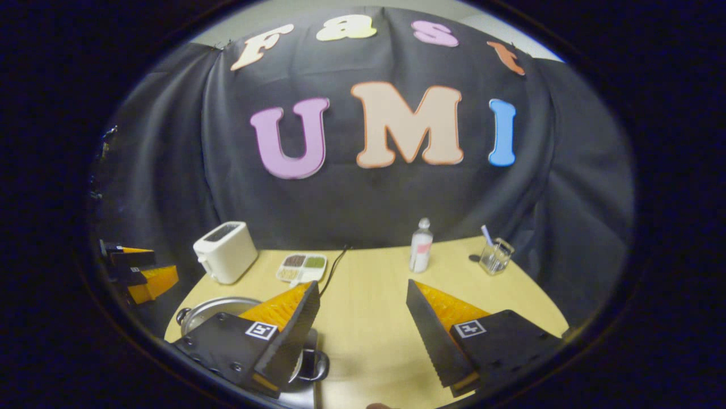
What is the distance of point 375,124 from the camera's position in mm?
498

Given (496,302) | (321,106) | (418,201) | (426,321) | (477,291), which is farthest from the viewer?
(418,201)

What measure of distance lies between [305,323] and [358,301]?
371 millimetres

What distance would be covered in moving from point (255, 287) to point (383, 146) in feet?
2.060

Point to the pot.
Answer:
[218,309]

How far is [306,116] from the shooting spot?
482 mm

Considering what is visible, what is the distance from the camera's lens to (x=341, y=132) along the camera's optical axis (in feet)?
1.668

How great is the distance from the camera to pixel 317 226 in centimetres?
63.9

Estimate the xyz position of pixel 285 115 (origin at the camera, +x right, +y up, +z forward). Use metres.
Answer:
(-0.253, 0.346, 0.477)

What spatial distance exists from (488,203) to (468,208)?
10.5cm

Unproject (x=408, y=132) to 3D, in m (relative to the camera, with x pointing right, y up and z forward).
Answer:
(0.139, 0.272, 0.507)

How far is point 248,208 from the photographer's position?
1.951 feet

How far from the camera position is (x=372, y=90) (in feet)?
1.478

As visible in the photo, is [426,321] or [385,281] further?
[385,281]

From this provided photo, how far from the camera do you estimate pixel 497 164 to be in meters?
0.544

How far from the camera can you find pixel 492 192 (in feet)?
1.964

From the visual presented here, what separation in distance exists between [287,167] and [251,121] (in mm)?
248

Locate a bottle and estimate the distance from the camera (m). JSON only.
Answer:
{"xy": [421, 246], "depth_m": 0.487}

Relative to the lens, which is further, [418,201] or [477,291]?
[418,201]
